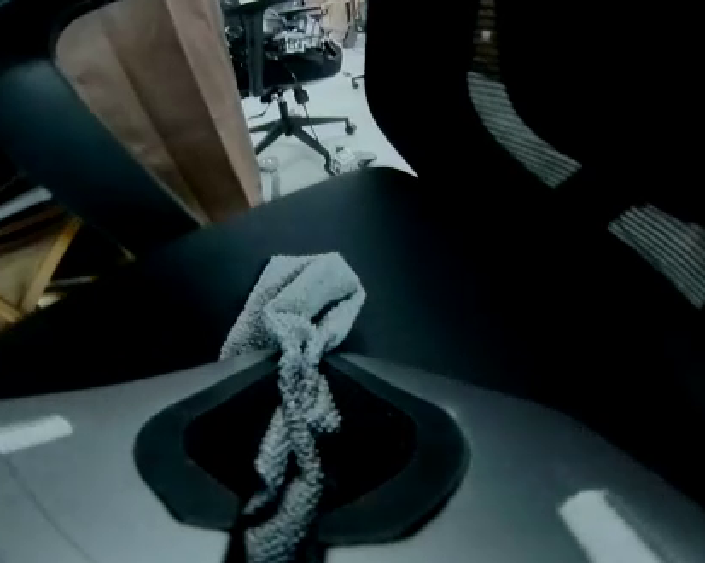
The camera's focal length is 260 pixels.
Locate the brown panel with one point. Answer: (147, 9)
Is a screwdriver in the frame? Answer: Nope
